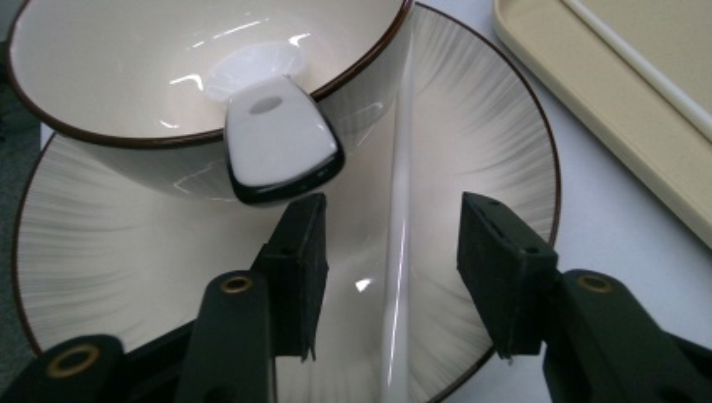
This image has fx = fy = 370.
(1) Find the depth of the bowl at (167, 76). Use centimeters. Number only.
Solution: 13.6
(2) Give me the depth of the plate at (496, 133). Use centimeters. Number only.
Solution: 13.9
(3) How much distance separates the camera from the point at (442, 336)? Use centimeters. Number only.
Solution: 10.6
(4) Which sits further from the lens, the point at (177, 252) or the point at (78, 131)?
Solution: point at (177, 252)
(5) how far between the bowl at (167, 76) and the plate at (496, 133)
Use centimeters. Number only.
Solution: 12.6
